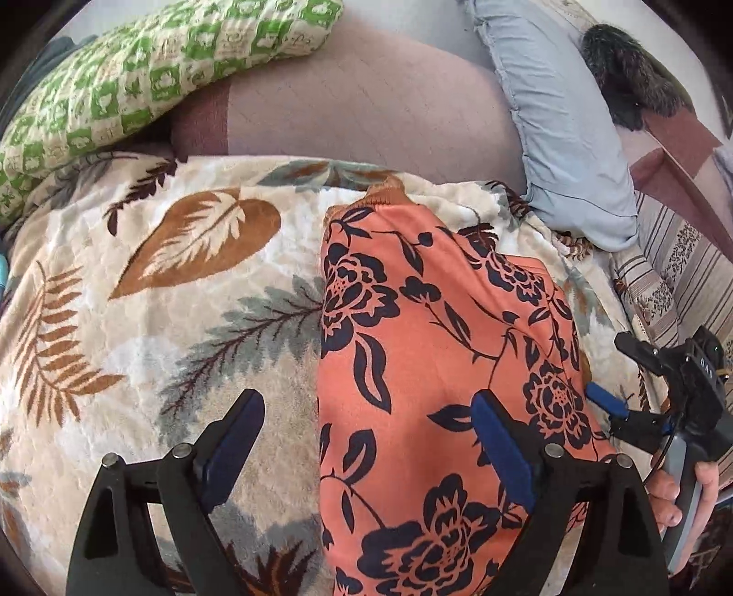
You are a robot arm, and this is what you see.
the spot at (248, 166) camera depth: 10 in
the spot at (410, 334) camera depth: 6 in
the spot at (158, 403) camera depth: 6 in
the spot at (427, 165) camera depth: 14 in
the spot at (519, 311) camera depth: 8 in
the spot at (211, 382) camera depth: 6 in
